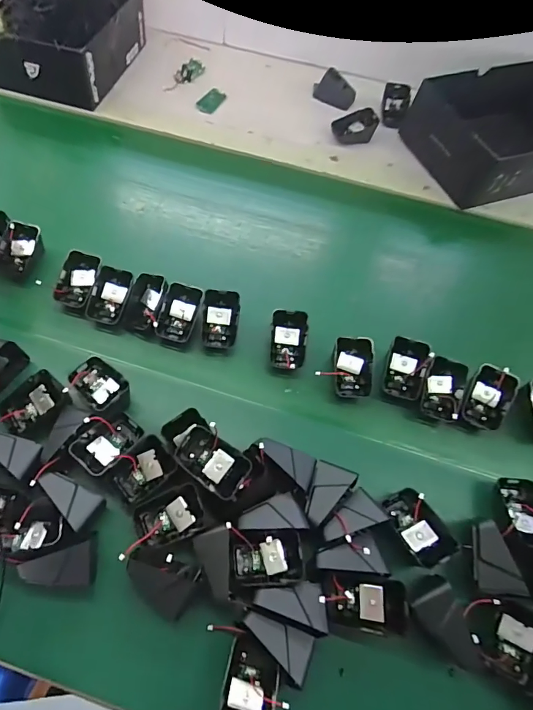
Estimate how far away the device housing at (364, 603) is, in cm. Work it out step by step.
Edges: (322, 593), (406, 605)
True span ≈ 7.6 cm
Span in pixels = sqrt((406 - 322)^2 + (605 - 593)^2) = 85 px
Focal length ≈ 420 px
Depth = focal length * true span / span in pixels = 420 * 7.6 / 85 = 37.6 cm
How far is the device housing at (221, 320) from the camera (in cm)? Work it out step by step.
Edges: (223, 290), (217, 351)
True span ≈ 7.4 cm
Span in pixels = sqrt((223 - 217)^2 + (351 - 290)^2) = 61 px
Depth = focal length * true span / span in pixels = 420 * 7.4 / 61 = 51.0 cm
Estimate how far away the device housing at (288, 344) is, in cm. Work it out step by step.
Edges: (291, 310), (285, 371)
True span ≈ 7.3 cm
Span in pixels = sqrt((291 - 285)^2 + (371 - 310)^2) = 61 px
Depth = focal length * true span / span in pixels = 420 * 7.3 / 61 = 50.3 cm
